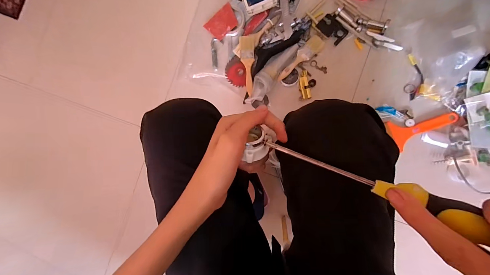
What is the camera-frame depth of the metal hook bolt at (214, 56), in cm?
73.4
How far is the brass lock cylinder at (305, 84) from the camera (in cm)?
67.6
